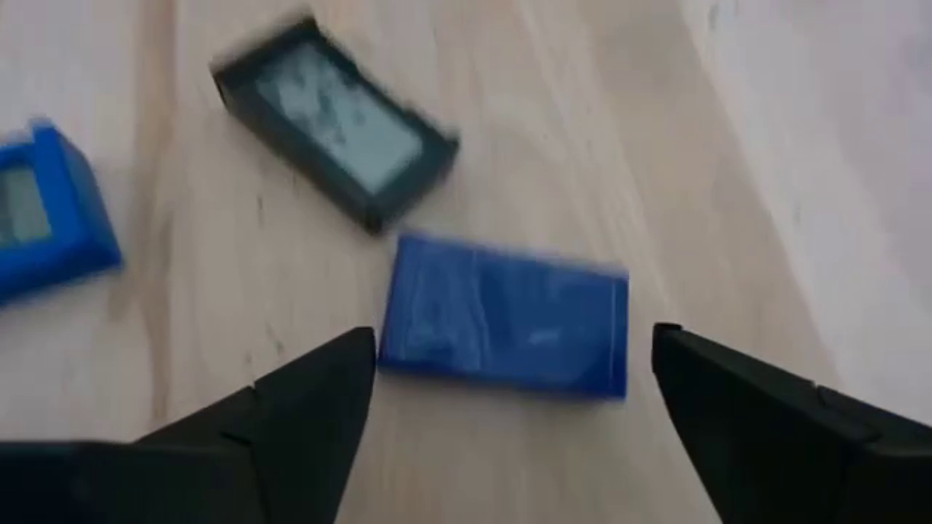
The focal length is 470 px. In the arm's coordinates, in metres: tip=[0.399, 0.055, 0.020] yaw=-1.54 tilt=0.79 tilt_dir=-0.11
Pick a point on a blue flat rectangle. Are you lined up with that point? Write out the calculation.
Blue flat rectangle: at (503, 315)
Spot straight below the gripper: (507, 351)
Offset right in the picture ≈ -0.001 m
Offset up in the picture ≈ 0.009 m
Picture right, in the arm's axes = (cos(yaw), sin(yaw)) = (cos(-1.54), sin(-1.54)) = (0.031, -1.000)
Picture up, in the arm's axes = (-sin(yaw), cos(yaw)) = (1.000, 0.031)
Move = offset right × picture right + offset up × picture up = -0.001 × (0.031, -1.000) + 0.009 × (1.000, 0.031) = (0.009, 0.001) m
Target = tip + move = (0.399, 0.055) + (0.009, 0.001) = (0.408, 0.056) m
Distance to move = √(0.009² + 0.001²) = 0.009 m
Lined up (within 0.02 m)? 0.009 < 0.02, so yes
